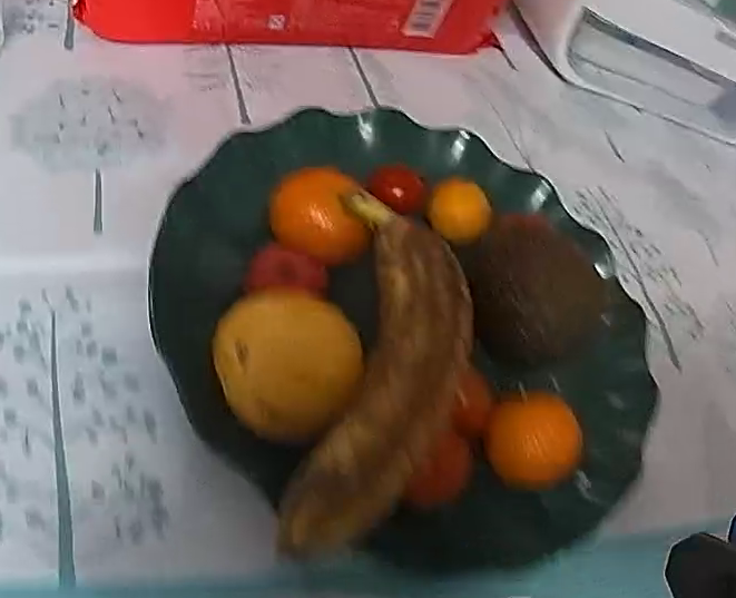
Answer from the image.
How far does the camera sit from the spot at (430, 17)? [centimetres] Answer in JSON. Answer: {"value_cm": 43.5}
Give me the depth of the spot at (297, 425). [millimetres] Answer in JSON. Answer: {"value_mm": 235}
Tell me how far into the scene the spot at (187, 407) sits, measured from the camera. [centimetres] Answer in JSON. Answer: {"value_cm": 23.6}
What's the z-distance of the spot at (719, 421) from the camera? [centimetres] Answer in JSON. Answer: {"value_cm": 35.8}
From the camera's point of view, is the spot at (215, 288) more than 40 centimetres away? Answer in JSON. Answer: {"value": false}
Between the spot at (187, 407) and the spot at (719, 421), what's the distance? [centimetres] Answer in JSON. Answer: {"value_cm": 29.9}
